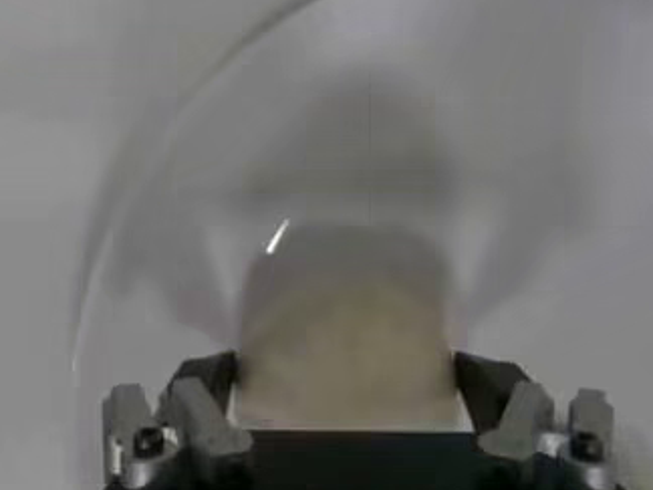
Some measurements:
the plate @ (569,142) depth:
25 cm
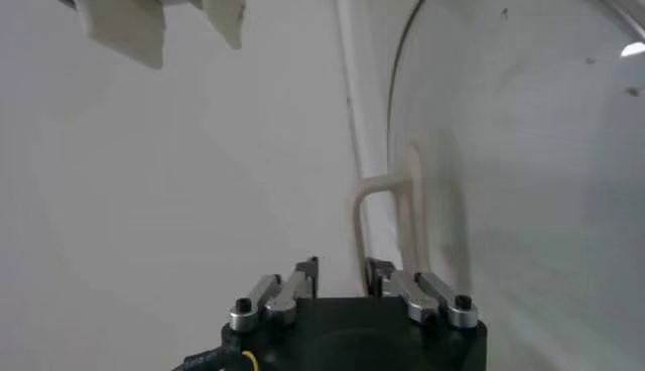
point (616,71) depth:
10 cm
